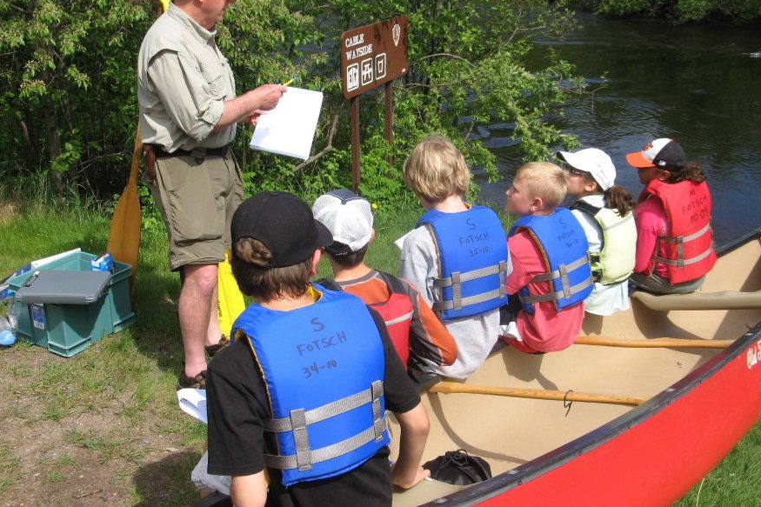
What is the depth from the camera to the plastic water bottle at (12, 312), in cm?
421.5
